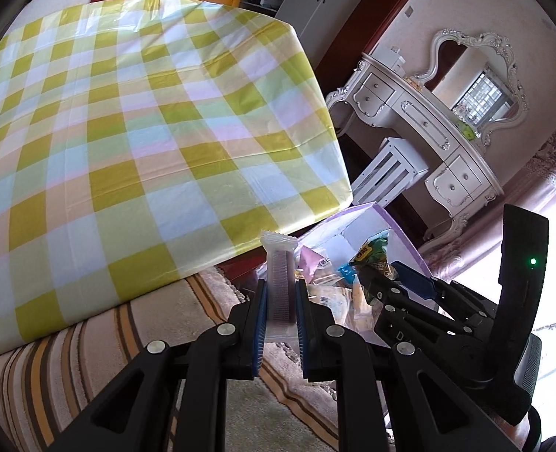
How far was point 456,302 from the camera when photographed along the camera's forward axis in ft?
0.46

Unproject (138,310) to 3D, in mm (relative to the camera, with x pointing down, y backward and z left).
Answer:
(59, -131, 99)

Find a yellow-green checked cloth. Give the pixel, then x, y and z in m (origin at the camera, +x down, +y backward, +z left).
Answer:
[153,133], at (-0.119, -0.242, 0.160)

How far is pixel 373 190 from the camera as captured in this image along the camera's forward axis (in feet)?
3.96

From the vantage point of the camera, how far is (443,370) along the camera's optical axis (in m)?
0.07

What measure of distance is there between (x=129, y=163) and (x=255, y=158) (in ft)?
0.52

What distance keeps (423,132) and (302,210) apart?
1.22 m

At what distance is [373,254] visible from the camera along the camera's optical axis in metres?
0.18

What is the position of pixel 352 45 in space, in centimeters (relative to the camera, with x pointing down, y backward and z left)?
(-122.8, -112.4, -49.8)

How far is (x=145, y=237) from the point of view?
174 millimetres

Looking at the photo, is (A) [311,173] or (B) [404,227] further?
(B) [404,227]

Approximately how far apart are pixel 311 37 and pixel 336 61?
0.49 m

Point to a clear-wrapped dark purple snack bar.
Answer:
(280,277)

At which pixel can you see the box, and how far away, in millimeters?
(367, 221), 433 millimeters

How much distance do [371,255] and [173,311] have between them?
6.34 inches

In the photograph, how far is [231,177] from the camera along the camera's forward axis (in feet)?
0.83

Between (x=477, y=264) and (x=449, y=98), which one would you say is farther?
(x=449, y=98)

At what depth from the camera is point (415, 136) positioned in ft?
4.23

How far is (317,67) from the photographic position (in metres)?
1.39

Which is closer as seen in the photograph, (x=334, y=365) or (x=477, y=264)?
(x=334, y=365)
